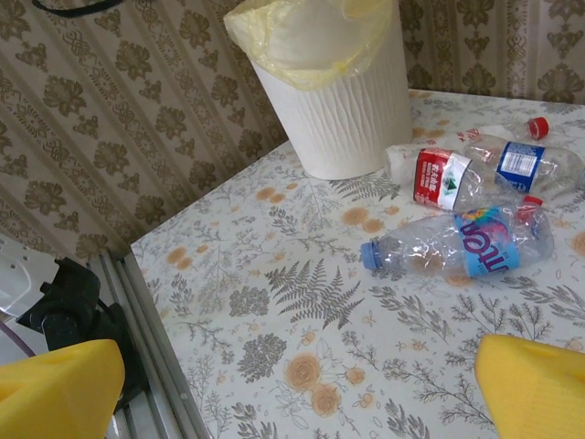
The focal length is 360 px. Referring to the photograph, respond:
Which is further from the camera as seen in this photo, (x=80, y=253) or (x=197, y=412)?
(x=80, y=253)

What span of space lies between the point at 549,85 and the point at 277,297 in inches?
22.44

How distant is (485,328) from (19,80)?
0.78 metres

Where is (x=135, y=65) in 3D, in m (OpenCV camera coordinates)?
(-0.310, -0.299, 0.687)

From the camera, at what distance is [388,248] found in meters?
0.42

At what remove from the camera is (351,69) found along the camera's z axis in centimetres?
46.9

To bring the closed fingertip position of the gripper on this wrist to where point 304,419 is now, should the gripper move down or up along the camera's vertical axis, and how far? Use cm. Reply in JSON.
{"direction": "down", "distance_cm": 15.9}

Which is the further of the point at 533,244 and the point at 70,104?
the point at 70,104

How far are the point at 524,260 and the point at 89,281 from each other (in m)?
0.51

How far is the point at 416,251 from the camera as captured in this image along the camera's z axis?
1.316 ft

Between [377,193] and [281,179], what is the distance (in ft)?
0.72

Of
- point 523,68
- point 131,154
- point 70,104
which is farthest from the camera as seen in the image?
point 131,154

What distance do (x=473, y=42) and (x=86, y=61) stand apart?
0.71m

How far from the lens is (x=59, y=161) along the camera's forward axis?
2.196ft

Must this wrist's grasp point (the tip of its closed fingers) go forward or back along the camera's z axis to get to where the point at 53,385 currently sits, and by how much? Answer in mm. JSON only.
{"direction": "back", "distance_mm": 25}

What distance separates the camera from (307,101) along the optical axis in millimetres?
535

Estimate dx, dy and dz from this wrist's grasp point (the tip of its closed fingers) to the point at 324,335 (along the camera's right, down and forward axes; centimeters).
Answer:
(3.2, 9.7, 31.5)

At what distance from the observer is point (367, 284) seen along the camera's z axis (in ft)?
1.44

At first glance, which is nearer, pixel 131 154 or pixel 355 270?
pixel 355 270

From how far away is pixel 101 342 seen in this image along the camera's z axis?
8.7cm

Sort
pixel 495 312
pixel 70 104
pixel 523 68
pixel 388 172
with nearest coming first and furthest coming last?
1. pixel 495 312
2. pixel 388 172
3. pixel 523 68
4. pixel 70 104

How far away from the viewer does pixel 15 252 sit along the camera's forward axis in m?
0.39

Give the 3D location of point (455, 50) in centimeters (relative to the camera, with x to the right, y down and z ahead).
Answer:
(31.2, -32.7, 68.6)

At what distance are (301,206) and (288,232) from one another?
66 mm

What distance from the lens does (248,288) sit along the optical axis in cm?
51.4

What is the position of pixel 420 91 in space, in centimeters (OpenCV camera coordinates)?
(28.2, -28.7, 79.6)

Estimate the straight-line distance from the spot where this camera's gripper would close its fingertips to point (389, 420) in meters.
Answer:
0.28
